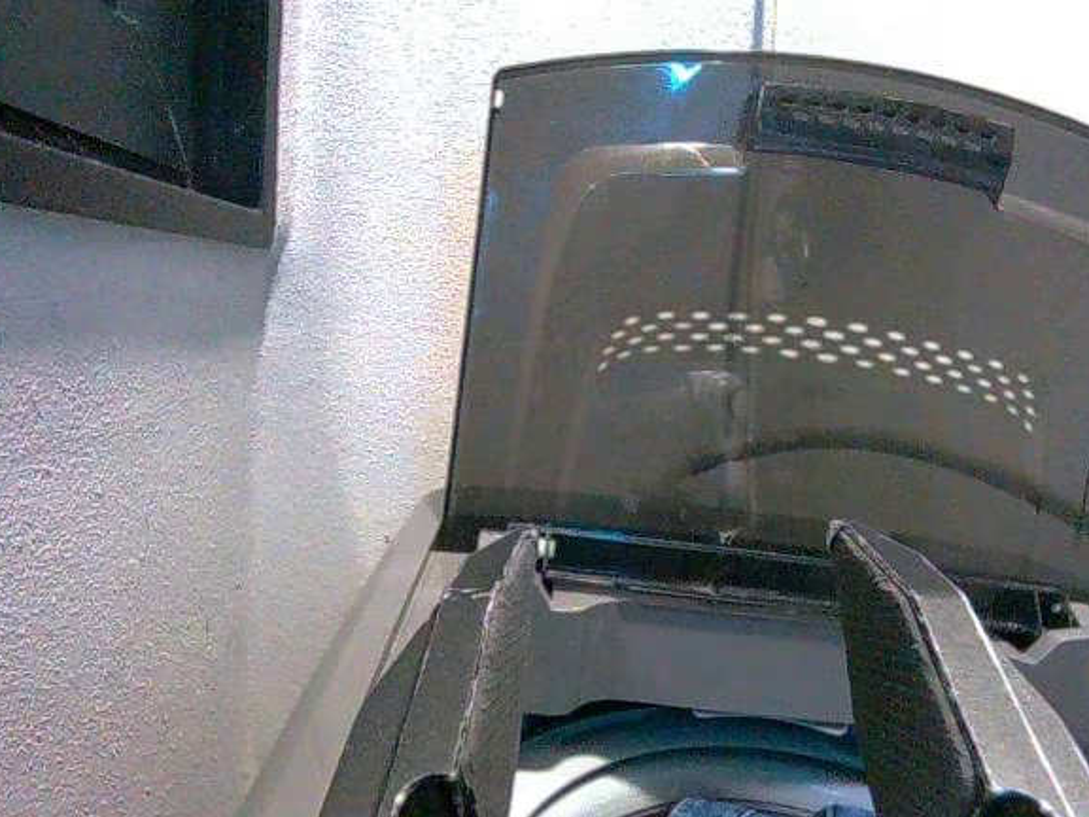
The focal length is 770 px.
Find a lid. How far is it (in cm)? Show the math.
Position in the image: (789, 294)
Edges: (799, 551), (856, 65)
Size in the image = sqrt((856 - 799)^2 + (551 - 65)^2) = 489 px
Real size: about 27.7 cm
Distance from the camera = focal length * real size / size in the image = 770 * 27.7 / 489 = 43.6 cm
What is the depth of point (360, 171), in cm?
55.6
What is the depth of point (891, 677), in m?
0.085
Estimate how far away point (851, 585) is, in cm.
9.9
